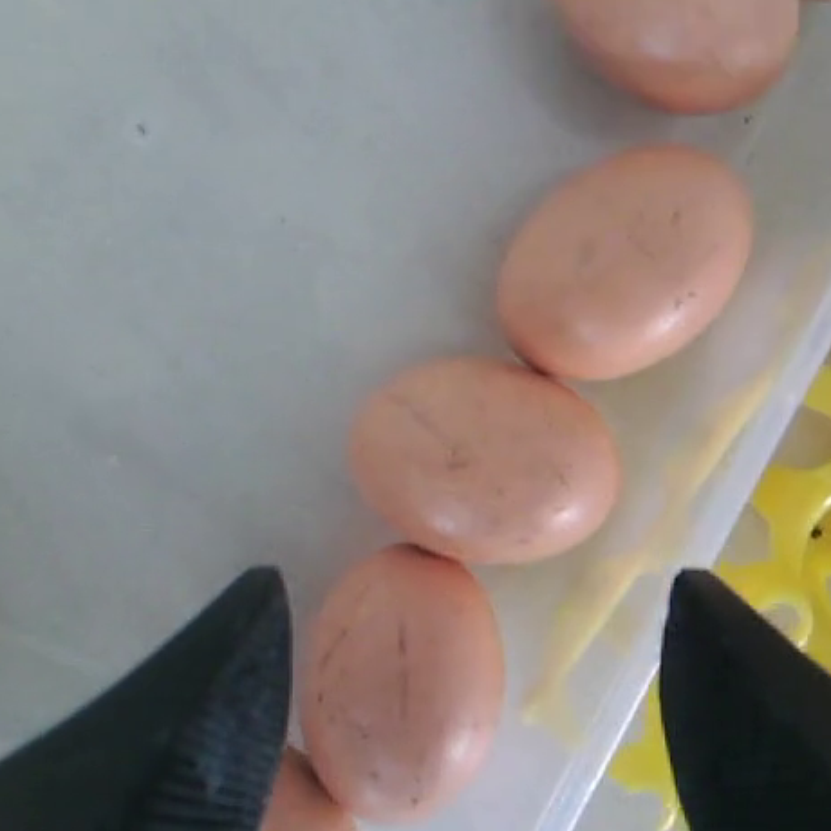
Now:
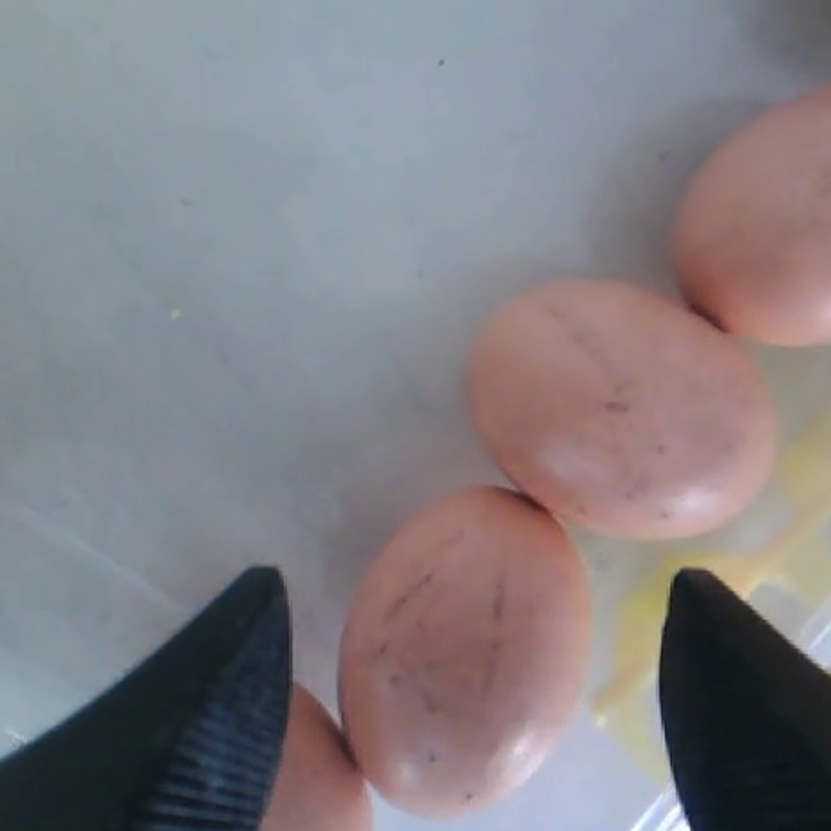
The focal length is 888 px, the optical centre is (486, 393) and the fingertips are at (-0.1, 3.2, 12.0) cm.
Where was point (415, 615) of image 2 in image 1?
[339, 664]
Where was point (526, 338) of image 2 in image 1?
[380, 425]
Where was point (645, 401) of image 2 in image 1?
[479, 456]
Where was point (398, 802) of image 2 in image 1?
[360, 815]
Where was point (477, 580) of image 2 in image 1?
[384, 625]
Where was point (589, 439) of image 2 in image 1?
[442, 495]
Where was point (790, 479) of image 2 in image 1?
[661, 476]
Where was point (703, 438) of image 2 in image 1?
[536, 473]
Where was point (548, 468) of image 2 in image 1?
[421, 523]
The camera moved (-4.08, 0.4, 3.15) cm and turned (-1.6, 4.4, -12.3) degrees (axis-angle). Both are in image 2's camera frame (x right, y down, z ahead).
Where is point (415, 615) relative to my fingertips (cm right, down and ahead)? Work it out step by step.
In image 1: (339, 664)
Lens distortion: small
Without the rotation = (339, 664) rotated by (1.6, -4.4, 12.3) degrees = (217, 597)
Shift in x = 217 - 415 = -198 px
Pixels from centre = 217 - 486 = -269 px
Depth = (focal length * move right - pixels from centre * move ahead) / shift = (888 * (-4.08) - (-269) * 3.15) / (-198) = (-3623.04 - (-847.35)) / (-198) = -2775.69 / (-198) = 14.0 cm
Right of the camera = (x - centre x) * depth / focal length = (415 - 486) * 14.0 / 888 = -1.1 cm
Down from the camera = (y - centre y) * depth / focal length = (615 - 393) * 14.0 / 888 = 3.5 cm
Offset = (right, down, depth) - fingertips = (-1.1, 3.5, 14.0) - (-0.1, 3.2, 12.0) = (-1.0, 0.3, 2.0) cm
Is that point where the fingertips would close? no
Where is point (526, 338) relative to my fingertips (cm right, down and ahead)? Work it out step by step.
In image 1: (380, 425)
Lens distortion: small
Without the rotation = (380, 425) rotated by (1.6, -4.4, 12.3) degrees = (309, 370)
Shift in x = 309 - 526 = -217 px
Pixels from centre = 309 - 486 = -177 px
Depth = (focal length * move right - pixels from centre * move ahead) / shift = (888 * (-4.08) - (-177) * 3.15) / (-217) = (-3623.04 - (-557.55)) / (-217) = -3065.49 / (-217) = 14.1 cm
Right of the camera = (x - centre x) * depth / focal length = (526 - 486) * 14.1 / 888 = 0.6 cm
Down from the camera = (y - centre y) * depth / focal length = (338 - 393) * 14.1 / 888 = -0.9 cm
Offset = (right, down, depth) - fingertips = (0.6, -0.9, 14.1) - (-0.1, 3.2, 12.0) = (0.7, -4.1, 2.1) cm
Is that point where the fingertips would close? no
